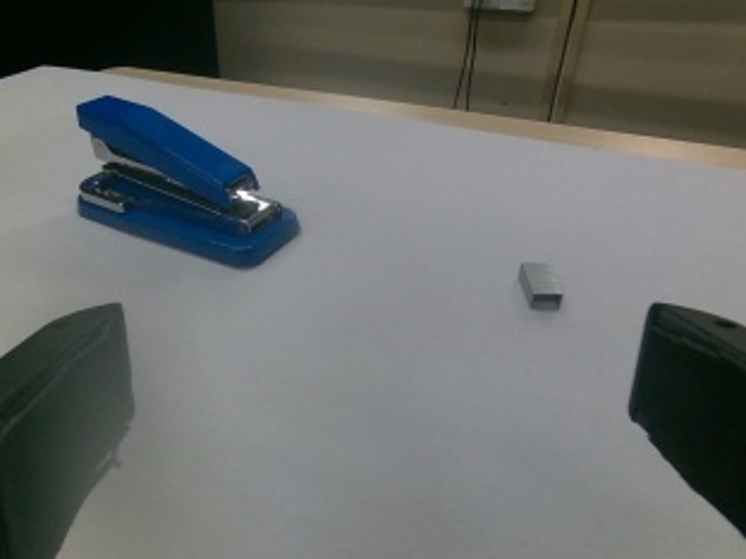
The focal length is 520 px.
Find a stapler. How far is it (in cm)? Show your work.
Position in the image: (173, 194)
Endpoints: (163, 242), (198, 137)
Span in the image = √((198 − 163)² + (242 − 137)²) = 111 px
Real span ≈ 5.7 cm
Distance = focal length × real span / span in the image = 520 × 5.7 / 111 = 26.7 cm
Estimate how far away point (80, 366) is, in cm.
7.3
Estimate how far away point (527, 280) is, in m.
0.23
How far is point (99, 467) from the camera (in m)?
0.08
